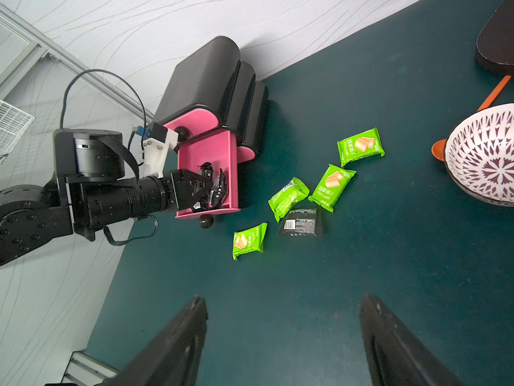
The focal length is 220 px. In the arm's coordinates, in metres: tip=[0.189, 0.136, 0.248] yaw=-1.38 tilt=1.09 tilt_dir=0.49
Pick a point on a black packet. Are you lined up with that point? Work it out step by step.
Black packet: pixel (301, 223)
Where the gripper would land if lowered straight down: (376, 325)
Offset right in the picture ≈ -0.087 m
Offset up in the picture ≈ 0.140 m
Picture right, in the arm's axes = (cos(yaw), sin(yaw)) = (cos(-1.38), sin(-1.38)) = (0.190, -0.982)
Picture up, in the arm's axes = (-sin(yaw), cos(yaw)) = (0.982, 0.190)
Move = offset right × picture right + offset up × picture up = -0.087 × (0.190, -0.982) + 0.140 × (0.982, 0.190) = (0.121, 0.112) m
Target = tip + move = (0.189, 0.136) + (0.121, 0.112) = (0.310, 0.248) m
Length of the move = √(0.121² + 0.112²) = 0.165 m
Lined up (within 0.02 m)? 0.165 ≥ 0.02, so no
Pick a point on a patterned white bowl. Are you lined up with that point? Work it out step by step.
Patterned white bowl: pixel (513, 149)
Where the gripper would land if lowered straight down: (376, 325)
Offset right in the picture ≈ 0.198 m
Offset up in the picture ≈ 0.170 m
Picture right, in the arm's axes = (cos(yaw), sin(yaw)) = (cos(-1.38), sin(-1.38)) = (0.190, -0.982)
Picture up, in the arm's axes = (-sin(yaw), cos(yaw)) = (0.982, 0.190)
Move = offset right × picture right + offset up × picture up = 0.198 × (0.190, -0.982) + 0.170 × (0.982, 0.190) = (0.205, -0.162) m
Target = tip + move = (0.189, 0.136) + (0.205, -0.162) = (0.394, -0.026) m
Length of the move = √(0.205² + (-0.162)²) = 0.261 m
Lined up (within 0.02 m)? 0.261 ≥ 0.02, so no
